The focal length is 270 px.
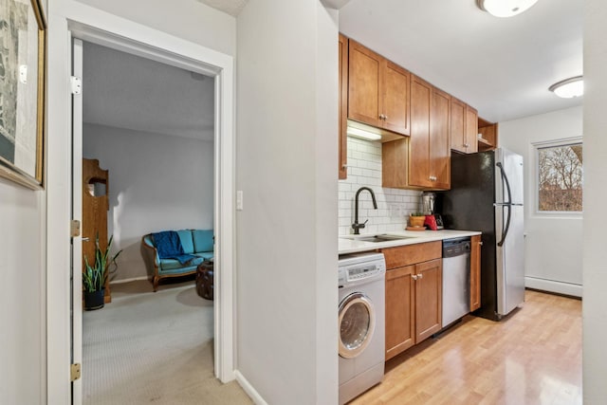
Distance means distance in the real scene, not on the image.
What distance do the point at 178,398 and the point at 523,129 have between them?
5.15 m

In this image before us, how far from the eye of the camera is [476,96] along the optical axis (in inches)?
127

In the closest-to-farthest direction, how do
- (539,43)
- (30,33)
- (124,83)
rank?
(30,33) < (539,43) < (124,83)

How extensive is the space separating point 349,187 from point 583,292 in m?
2.13

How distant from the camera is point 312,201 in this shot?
1264 millimetres

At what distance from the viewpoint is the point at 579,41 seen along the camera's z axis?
2098 mm

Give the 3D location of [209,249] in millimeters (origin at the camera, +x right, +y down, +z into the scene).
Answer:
(-1724, 866, 4992)

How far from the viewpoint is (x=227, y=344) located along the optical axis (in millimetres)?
1862

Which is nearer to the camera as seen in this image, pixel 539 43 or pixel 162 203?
pixel 539 43

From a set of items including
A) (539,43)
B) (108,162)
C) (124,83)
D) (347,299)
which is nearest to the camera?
(347,299)

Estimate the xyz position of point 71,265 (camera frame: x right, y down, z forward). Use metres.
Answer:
(-1.23, 0.33, 1.45)

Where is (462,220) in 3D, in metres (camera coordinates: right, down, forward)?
(1.87, 0.21, 3.21)

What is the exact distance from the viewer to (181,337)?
251 centimetres

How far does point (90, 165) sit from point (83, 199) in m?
0.48

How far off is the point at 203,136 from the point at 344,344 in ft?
14.9

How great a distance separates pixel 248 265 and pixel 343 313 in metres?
0.67

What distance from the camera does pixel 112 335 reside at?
2.54m

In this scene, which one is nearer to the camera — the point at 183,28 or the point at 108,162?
the point at 183,28

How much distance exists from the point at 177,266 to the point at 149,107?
7.61 ft

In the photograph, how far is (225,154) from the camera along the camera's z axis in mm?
1854

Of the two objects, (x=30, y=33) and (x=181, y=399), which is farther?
(x=181, y=399)

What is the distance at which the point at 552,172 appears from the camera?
382cm

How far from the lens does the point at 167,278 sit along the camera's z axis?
4.39 meters
